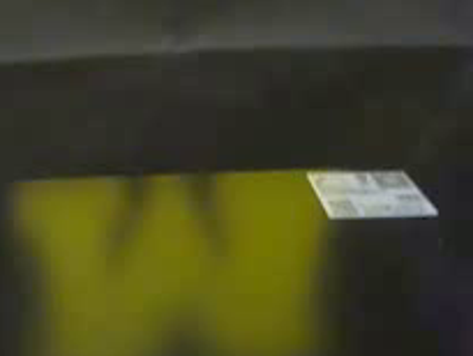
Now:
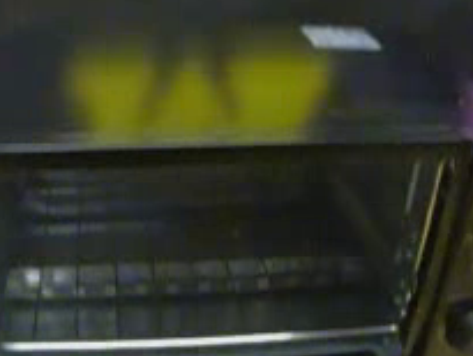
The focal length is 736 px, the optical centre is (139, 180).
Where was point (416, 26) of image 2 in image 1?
[452, 120]
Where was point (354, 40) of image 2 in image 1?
[391, 197]
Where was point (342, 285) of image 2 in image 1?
out of view
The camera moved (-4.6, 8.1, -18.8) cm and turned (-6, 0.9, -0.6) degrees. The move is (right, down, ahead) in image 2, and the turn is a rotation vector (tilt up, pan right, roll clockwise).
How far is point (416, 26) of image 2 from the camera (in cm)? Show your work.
Match in image 1: (452, 120)
Lens distortion: too large to triangulate
Depth ≈ 83.3 cm
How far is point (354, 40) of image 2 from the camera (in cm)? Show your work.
Match in image 1: (391, 197)
Lens distortion: too large to triangulate
Depth ≈ 49.5 cm
